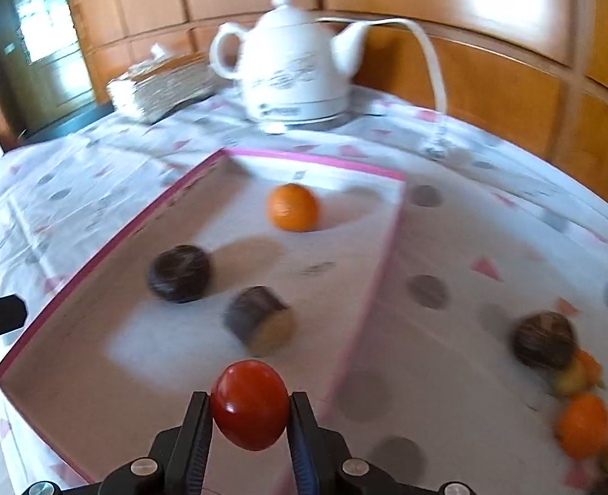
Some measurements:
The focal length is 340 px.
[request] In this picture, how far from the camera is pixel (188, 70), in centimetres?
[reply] Its depth is about 55.4 cm.
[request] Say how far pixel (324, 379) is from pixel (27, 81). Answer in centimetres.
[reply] Around 438.0 cm, point to point.
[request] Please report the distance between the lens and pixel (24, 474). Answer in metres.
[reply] Somewhere near 0.126 m.
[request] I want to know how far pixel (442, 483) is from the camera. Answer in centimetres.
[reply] Approximately 13.1 cm.
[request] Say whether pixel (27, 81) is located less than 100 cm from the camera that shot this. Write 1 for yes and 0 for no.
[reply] 0
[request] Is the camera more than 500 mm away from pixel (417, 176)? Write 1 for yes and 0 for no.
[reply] 0
